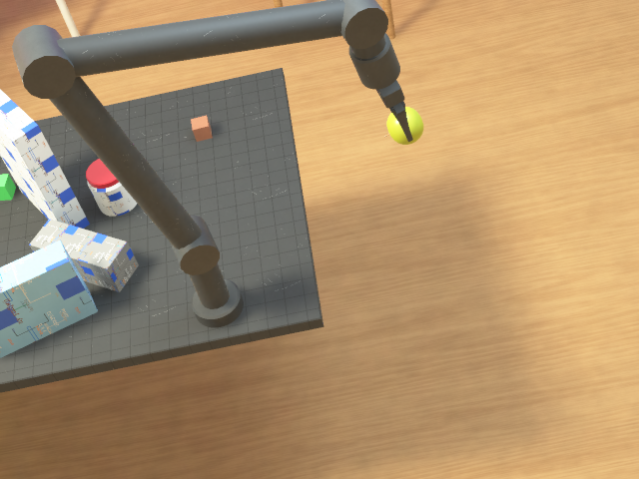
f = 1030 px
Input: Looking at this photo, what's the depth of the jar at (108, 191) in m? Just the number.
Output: 2.05
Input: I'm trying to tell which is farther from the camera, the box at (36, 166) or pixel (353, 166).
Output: pixel (353, 166)
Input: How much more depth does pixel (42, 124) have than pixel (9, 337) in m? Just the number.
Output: 0.44
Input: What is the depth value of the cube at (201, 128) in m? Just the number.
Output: 2.19
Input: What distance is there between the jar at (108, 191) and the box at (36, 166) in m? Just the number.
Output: 0.16
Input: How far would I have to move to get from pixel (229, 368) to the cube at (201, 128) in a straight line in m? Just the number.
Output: 0.72
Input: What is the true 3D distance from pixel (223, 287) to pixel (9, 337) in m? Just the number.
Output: 0.41
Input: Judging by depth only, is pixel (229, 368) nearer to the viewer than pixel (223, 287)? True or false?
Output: False.
